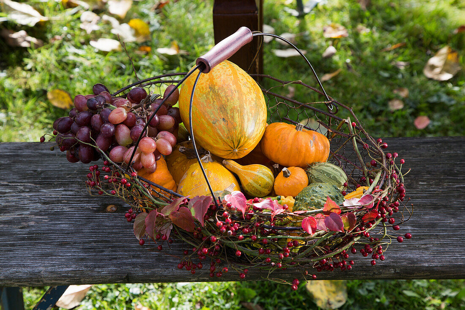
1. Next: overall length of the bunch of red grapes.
approx. 19cm
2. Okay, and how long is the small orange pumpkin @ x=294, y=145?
approx. 10cm
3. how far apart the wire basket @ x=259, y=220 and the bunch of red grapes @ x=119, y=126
approx. 24cm
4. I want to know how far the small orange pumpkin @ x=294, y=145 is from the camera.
approx. 76cm
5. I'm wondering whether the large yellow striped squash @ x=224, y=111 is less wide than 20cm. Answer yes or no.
yes
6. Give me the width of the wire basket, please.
approx. 39cm
